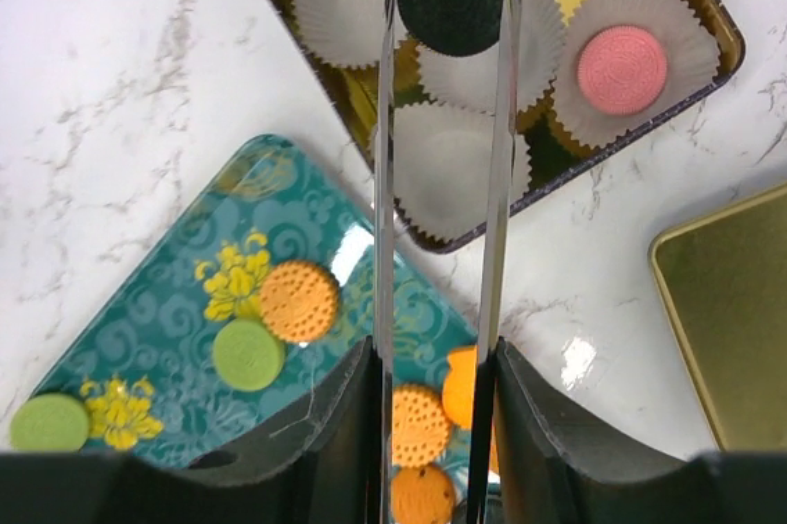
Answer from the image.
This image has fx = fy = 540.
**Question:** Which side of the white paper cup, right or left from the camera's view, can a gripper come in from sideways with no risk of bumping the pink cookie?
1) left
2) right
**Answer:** 1)

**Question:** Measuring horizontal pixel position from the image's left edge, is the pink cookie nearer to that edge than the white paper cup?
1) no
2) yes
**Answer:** 1)

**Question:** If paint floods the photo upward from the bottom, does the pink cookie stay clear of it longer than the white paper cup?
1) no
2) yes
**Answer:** 2)

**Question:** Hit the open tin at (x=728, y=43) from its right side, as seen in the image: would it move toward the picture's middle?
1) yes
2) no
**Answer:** 1)

